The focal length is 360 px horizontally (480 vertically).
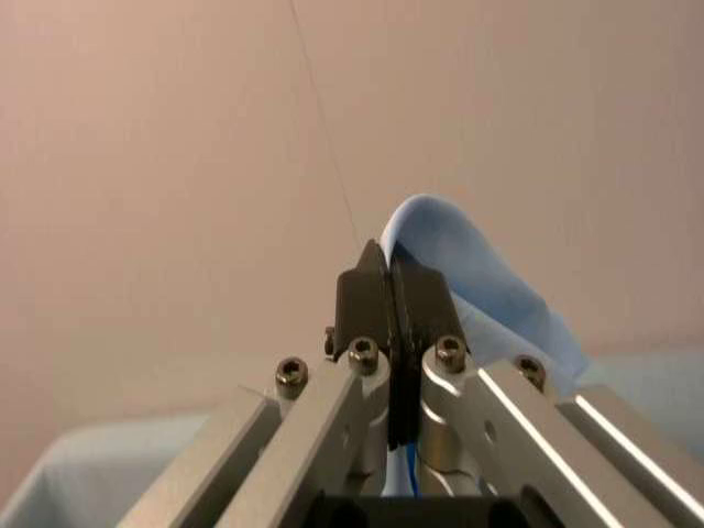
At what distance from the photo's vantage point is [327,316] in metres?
0.673

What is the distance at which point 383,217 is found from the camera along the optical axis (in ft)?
1.949

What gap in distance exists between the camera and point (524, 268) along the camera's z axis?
0.522m

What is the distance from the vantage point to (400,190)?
57.4 cm

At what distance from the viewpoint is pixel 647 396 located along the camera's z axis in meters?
0.466

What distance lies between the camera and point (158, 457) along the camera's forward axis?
0.869 meters
